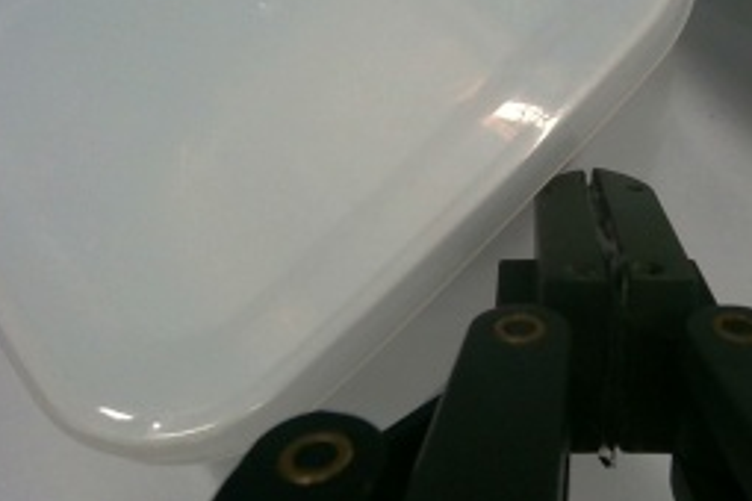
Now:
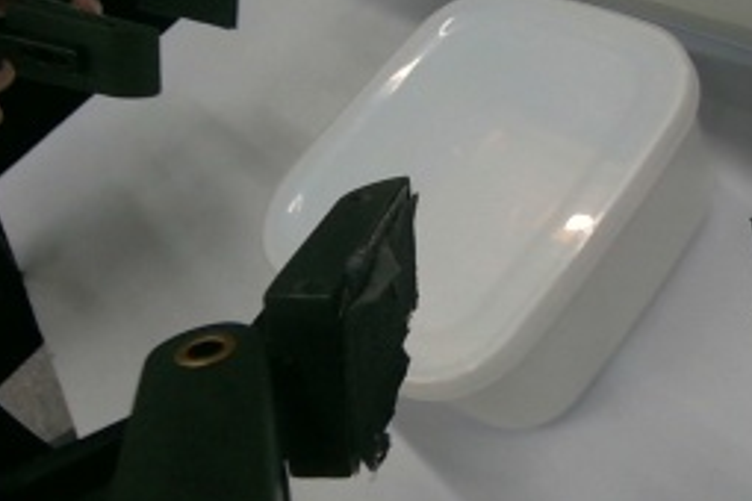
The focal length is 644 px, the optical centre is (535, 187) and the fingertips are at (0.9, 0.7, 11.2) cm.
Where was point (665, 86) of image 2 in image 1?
out of view
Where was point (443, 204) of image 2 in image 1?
[217, 95]
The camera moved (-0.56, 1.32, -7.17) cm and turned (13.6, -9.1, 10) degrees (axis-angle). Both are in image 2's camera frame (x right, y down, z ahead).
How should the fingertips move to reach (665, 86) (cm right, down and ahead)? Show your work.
Same point in image 1: out of view, so can't triangulate
Depth ≈ 17.6 cm
Right of the camera = (x - centre x) × depth / focal length = (665 - 535) × 17.6 / 644 = 3.6 cm
Down from the camera = (y - centre y) × depth / focal length = (86 - 187) × 17.6 / 644 = -2.8 cm
Offset = (right, down, depth) - fingertips = (3.6, -2.8, 17.6) - (0.9, 0.7, 11.2) = (2.7, -3.5, 6.4) cm
Would the fingertips close on that exact spot? no
